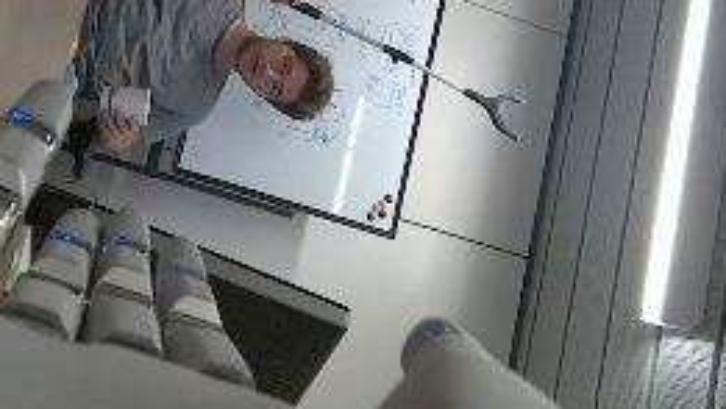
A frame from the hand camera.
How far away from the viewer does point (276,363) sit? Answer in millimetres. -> Around 716 millimetres
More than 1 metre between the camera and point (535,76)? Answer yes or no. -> Yes
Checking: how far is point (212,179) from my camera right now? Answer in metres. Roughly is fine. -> Around 1.94 metres
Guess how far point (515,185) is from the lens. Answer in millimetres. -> Around 2556 millimetres
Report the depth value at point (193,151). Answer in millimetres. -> Around 1920 millimetres
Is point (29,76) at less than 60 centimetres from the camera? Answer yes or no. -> Yes
